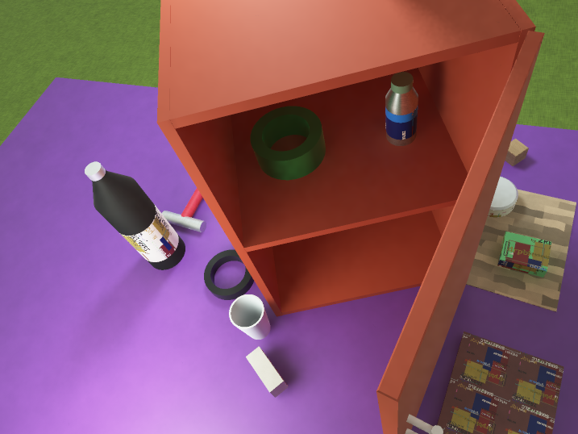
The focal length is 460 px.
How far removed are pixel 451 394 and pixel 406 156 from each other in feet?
1.313

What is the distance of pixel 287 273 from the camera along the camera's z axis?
0.934 m

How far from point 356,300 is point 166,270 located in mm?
425

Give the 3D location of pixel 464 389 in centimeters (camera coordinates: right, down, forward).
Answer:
(29.1, 28.5, 75.9)

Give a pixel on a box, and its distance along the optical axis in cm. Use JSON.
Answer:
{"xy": [525, 254], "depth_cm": 84.5}

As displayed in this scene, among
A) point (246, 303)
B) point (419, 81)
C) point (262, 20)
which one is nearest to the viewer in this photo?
point (262, 20)

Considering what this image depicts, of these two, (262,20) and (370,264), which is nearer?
(262,20)

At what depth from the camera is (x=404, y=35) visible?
0.447 m

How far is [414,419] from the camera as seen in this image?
467mm

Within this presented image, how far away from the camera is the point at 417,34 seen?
0.445 m

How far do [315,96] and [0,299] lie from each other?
86.2 centimetres

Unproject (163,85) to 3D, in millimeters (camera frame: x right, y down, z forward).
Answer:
(-132, -138, 478)

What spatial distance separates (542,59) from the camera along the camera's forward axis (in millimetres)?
2148

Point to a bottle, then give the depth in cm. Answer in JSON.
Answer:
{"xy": [135, 217], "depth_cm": 85.3}

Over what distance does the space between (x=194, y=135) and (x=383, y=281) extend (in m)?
0.510

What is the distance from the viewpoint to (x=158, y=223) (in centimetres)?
91.4

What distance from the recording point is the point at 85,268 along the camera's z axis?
3.478ft

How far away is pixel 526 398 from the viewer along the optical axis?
2.409 feet
